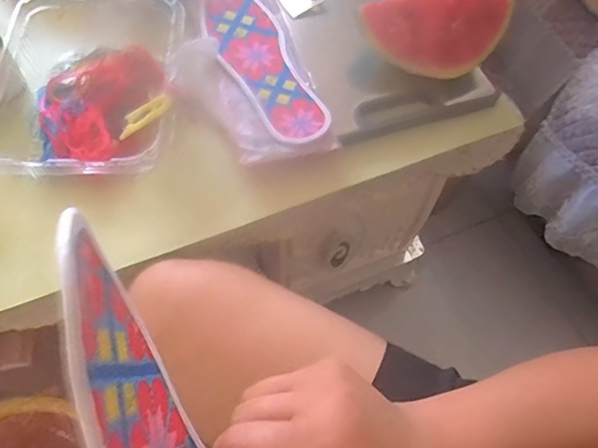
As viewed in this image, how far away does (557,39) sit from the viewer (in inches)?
33.43

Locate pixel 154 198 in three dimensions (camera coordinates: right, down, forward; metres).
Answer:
(-0.138, -0.024, 0.486)

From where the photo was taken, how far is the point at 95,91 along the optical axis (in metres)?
0.51

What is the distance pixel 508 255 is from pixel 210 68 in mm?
816

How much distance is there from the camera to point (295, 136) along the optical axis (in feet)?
1.57

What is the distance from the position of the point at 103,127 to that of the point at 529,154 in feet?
2.40

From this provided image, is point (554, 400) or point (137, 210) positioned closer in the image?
point (554, 400)

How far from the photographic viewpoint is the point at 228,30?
1.838ft

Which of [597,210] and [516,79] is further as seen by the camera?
[516,79]

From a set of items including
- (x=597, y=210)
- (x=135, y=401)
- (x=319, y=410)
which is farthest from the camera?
(x=597, y=210)

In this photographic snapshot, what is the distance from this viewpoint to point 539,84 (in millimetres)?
929

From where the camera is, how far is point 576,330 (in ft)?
3.40

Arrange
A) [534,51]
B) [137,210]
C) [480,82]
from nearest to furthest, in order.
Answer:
1. [137,210]
2. [480,82]
3. [534,51]

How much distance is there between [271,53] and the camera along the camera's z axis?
0.55m

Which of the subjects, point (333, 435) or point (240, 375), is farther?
point (240, 375)

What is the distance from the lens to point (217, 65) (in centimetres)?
53.2

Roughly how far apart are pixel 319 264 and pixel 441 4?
14.88 inches

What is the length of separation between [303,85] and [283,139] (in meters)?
0.08

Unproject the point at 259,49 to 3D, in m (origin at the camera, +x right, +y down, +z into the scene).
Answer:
(-0.043, -0.190, 0.550)

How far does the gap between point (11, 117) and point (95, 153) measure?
0.361 feet

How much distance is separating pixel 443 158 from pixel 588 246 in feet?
1.44

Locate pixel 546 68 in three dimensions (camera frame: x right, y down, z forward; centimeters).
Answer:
(45.0, -28.3, 90.0)

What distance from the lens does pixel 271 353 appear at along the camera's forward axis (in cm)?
42.9
